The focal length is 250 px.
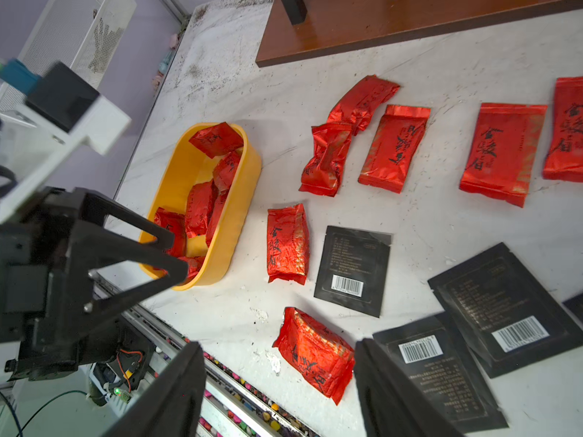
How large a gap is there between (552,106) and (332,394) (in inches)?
14.22

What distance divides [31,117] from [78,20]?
57.3cm

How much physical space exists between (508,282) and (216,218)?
35.7 cm

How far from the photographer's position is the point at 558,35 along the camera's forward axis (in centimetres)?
28.4

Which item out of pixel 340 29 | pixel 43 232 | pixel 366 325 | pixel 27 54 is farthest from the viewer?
pixel 27 54

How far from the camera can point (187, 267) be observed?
18.9cm

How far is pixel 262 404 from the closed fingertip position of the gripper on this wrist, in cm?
29.3

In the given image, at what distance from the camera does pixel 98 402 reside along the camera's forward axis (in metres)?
0.420

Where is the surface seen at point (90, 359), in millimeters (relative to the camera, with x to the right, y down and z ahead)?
(-329, 216, 386)

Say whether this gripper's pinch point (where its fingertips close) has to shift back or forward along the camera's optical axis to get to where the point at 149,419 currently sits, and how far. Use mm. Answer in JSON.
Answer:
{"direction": "back", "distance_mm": 36}

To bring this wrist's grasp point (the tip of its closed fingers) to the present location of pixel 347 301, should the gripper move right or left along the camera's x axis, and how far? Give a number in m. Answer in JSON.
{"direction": "right", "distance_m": 0.071}

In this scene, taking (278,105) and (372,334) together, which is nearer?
(372,334)

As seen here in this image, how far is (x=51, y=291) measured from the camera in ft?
0.416

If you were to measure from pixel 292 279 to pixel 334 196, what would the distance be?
115 mm

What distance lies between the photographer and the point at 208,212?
406mm

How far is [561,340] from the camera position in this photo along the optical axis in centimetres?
22.1

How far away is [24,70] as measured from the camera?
13.0 centimetres

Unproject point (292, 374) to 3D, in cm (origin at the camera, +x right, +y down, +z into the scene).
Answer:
(0.0, 17.8, 30.4)

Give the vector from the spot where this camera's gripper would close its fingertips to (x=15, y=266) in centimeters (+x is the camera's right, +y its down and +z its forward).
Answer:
(-13.8, -2.6, 2.3)

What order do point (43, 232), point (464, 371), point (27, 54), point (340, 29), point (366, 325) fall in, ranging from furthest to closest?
1. point (27, 54)
2. point (340, 29)
3. point (366, 325)
4. point (464, 371)
5. point (43, 232)

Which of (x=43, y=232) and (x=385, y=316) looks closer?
(x=43, y=232)

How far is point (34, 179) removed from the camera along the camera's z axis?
0.132 metres

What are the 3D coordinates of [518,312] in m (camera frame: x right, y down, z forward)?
(0.204, 0.079, 0.236)

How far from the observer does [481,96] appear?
0.299 m

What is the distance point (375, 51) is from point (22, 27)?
669mm

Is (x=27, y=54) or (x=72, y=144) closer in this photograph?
(x=72, y=144)

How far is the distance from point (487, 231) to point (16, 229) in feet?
1.220
